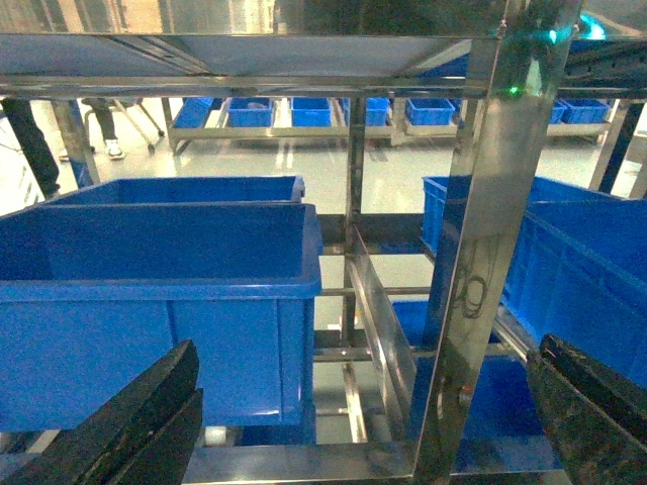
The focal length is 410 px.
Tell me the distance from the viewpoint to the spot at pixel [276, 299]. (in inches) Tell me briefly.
About 14.7 inches.

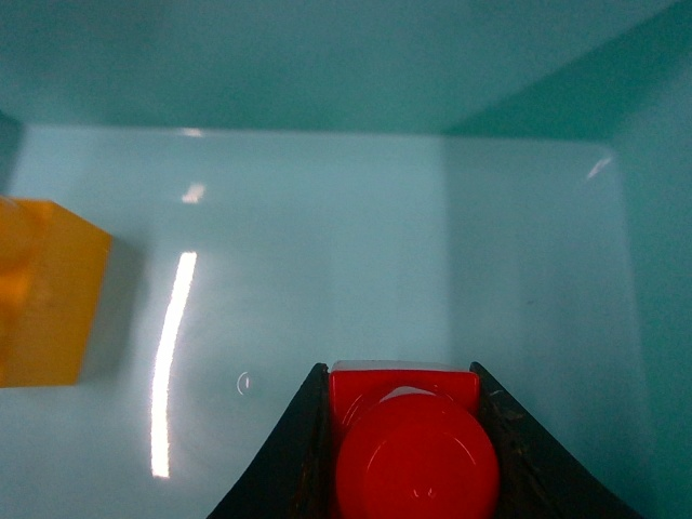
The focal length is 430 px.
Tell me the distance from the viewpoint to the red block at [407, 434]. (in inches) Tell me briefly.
About 2.8 inches.

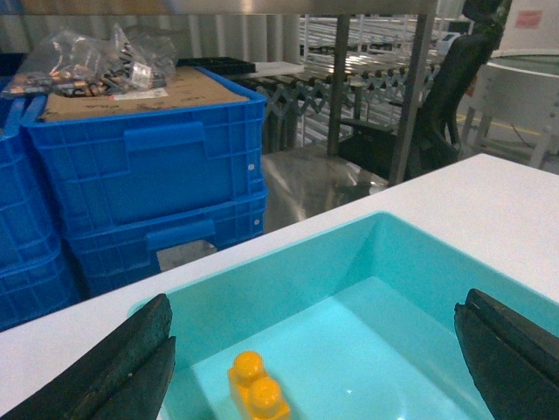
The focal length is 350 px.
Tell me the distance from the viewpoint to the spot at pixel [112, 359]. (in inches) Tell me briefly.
About 2.9 inches.

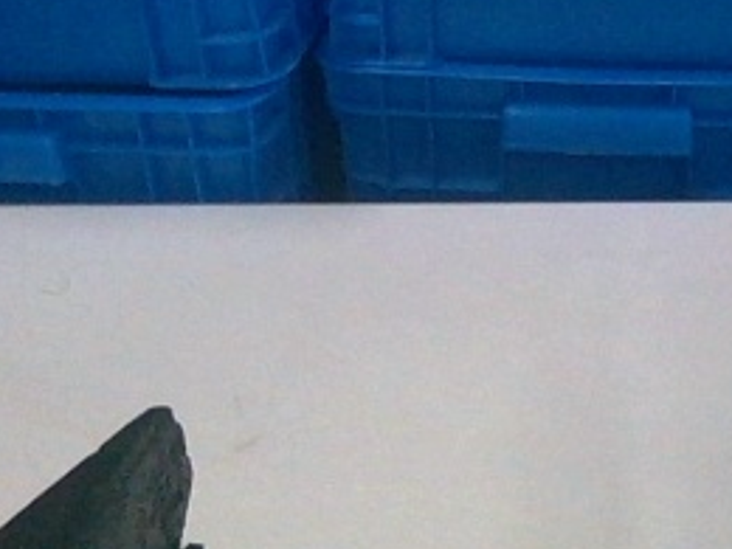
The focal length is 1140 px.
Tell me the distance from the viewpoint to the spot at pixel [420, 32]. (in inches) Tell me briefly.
About 24.0 inches.

